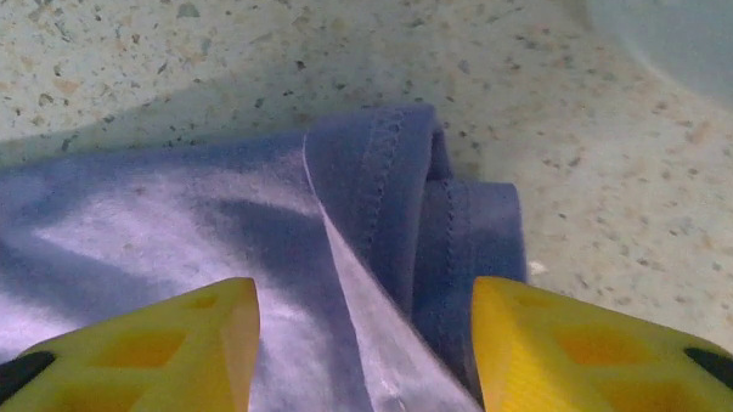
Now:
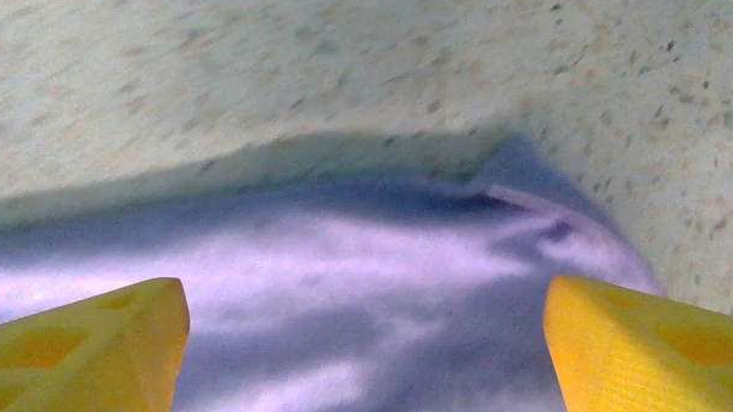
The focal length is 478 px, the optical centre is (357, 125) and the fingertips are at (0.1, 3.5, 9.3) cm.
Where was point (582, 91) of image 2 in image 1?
[439, 42]
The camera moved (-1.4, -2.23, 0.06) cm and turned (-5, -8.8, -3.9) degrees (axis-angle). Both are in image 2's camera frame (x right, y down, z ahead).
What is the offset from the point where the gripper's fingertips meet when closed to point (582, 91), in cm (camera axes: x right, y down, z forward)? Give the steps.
Same point in image 1: (439, 42)
Lens distortion: small
With the camera's turn undone = (439, 42) rotated by (5, 8.8, 3.9) degrees = (527, 3)
Parallax in y = 3 − 91 = -88 px
Pixels from centre = 3 − 125 = -122 px
Depth = (focal length × move down − pixels from centre × move ahead) / parallax = (478 × (-2.23) − (-122) × 0.06) / (-88) = (-1065.94 − (-7.32)) / (-88) = -1058.62 / (-88) = 12.0 cm
Right of the camera = (x − centre x) × depth / focal length = (582 − 357) × 12.0 / 478 = 5.6 cm
Down from the camera = (y − centre y) × depth / focal length = (91 − 125) × 12.0 / 478 = -0.9 cm
Offset = (right, down, depth) − fingertips = (5.6, -0.9, 12.0) − (0.1, 3.5, 9.3) = (5.5, -4.4, 2.7) cm
Would closing now pinch that exact spot? no
